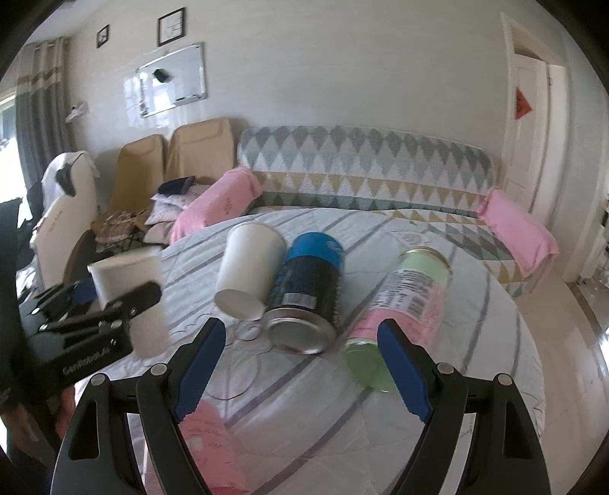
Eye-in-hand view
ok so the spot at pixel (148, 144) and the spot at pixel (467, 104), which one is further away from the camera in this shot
The spot at pixel (148, 144)
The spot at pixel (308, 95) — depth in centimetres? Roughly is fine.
Approximately 112 centimetres
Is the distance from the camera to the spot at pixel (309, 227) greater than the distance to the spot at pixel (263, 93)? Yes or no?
No
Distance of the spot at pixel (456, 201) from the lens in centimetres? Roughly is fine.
Approximately 115 centimetres
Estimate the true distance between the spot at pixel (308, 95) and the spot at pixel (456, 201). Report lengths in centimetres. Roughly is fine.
Approximately 108 centimetres
